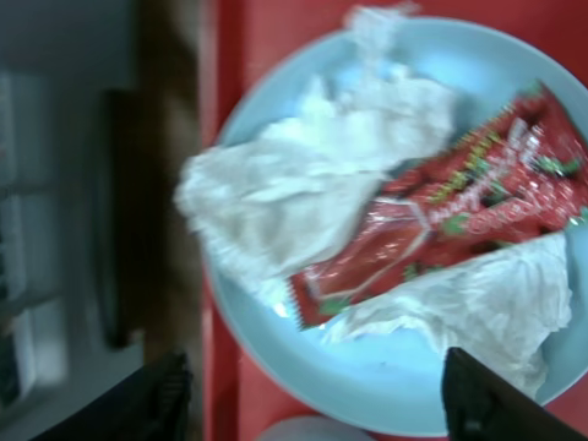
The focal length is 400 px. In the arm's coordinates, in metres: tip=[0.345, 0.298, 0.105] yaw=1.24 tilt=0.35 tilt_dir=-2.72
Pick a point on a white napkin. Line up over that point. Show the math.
White napkin: at (486, 306)
Going straight down, the gripper lands at: (365, 264)
Offset right in the image ~ 0.053 m
Offset up in the image ~ -0.017 m
Image right, in the arm's axes = (cos(yaw), sin(yaw)) = (cos(1.24), sin(1.24)) = (0.325, 0.946)
Image up, in the arm's axes = (-sin(yaw), cos(yaw)) = (-0.946, 0.325)
Move = offset right * image right + offset up * image up = 0.053 * (0.325, 0.946) + (-0.017) * (-0.946, 0.325) = (0.033, 0.045) m
New position = tip + move = (0.345, 0.298) + (0.033, 0.045) = (0.378, 0.343) m
Length of the move = sqrt(0.033**2 + 0.045**2) = 0.056 m
Lined up before the move (within 0.02 m)? 0.056 >= 0.02, so no
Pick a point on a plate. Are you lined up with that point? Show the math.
Plate: at (366, 380)
Going straight down, the gripper lands at: (365, 264)
Offset right in the image ~ 0.000 m
Offset up in the image ~ -0.068 m
Image right, in the arm's axes = (cos(yaw), sin(yaw)) = (cos(1.24), sin(1.24)) = (0.325, 0.946)
Image up, in the arm's axes = (-sin(yaw), cos(yaw)) = (-0.946, 0.325)
Move = offset right * image right + offset up * image up = 0.000 * (0.325, 0.946) + (-0.068) * (-0.946, 0.325) = (0.064, -0.022) m
New position = tip + move = (0.345, 0.298) + (0.064, -0.022) = (0.409, 0.276) m
Length of the move = sqrt(0.064**2 + (-0.022)**2) = 0.068 m
Lined up (within 0.02 m)? 0.068 >= 0.02, so no
